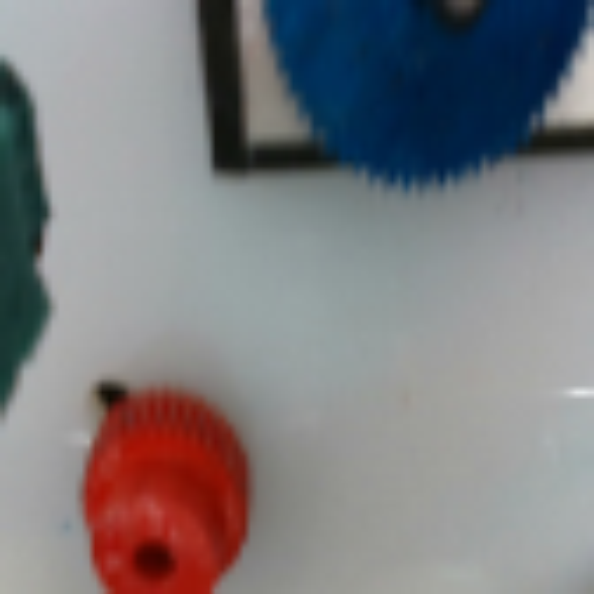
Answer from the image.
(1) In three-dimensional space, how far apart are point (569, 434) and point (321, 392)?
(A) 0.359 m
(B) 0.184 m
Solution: (B) 0.184 m
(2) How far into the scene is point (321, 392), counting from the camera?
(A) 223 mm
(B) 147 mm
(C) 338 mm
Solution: (C) 338 mm
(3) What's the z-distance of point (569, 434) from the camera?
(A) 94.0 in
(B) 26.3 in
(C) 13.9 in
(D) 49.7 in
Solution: (C) 13.9 in
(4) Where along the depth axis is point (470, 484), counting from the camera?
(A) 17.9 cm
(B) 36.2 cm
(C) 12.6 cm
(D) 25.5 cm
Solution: (B) 36.2 cm
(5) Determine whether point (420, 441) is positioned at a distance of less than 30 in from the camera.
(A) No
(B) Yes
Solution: (B) Yes
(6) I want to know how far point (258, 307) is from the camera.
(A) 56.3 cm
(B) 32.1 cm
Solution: (B) 32.1 cm
